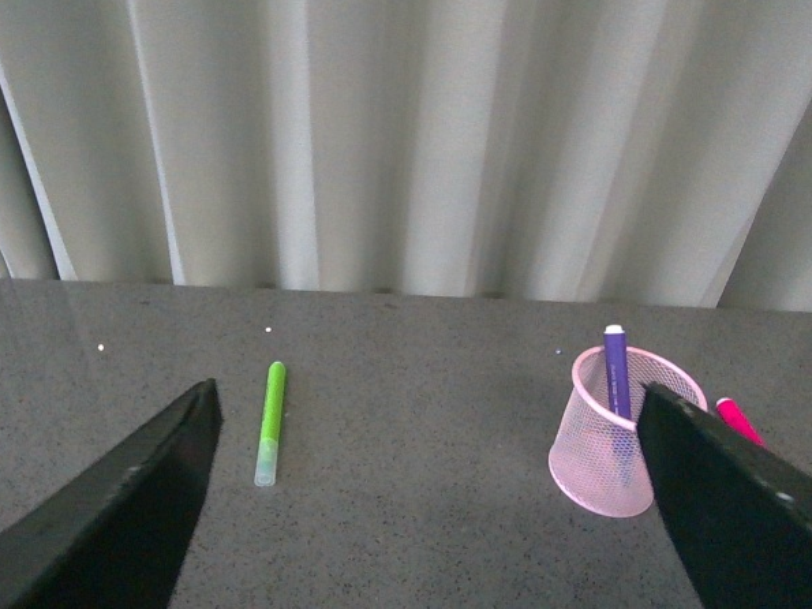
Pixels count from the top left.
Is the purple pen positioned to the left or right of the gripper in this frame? right
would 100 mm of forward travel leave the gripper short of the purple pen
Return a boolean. true
